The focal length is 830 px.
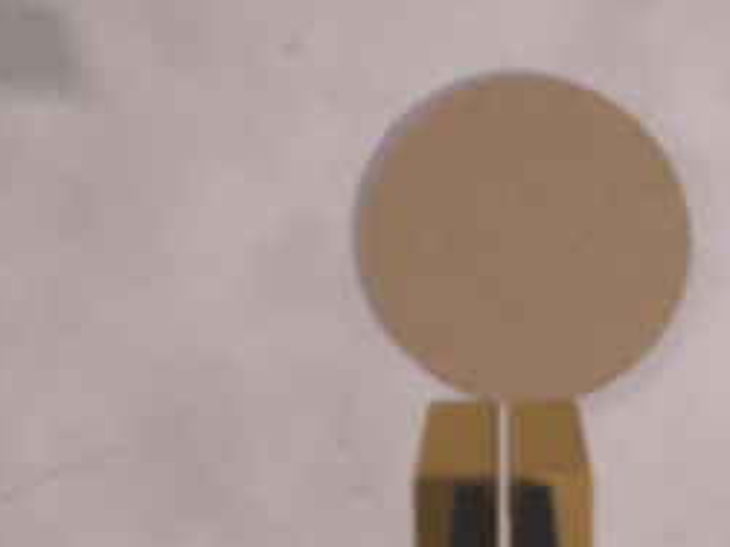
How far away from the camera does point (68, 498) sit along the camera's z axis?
0.867 feet

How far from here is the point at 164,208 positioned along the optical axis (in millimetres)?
254

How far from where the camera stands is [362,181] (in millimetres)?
244

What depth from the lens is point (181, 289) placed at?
0.836 ft

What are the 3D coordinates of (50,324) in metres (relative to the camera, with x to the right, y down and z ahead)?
(-0.088, 0.013, 0.262)

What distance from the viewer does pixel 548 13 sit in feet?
0.761

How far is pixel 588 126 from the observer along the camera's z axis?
0.228m

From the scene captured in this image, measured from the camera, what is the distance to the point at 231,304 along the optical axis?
253 millimetres

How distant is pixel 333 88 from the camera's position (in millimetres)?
244

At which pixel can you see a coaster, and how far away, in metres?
(527, 240), 0.233 metres
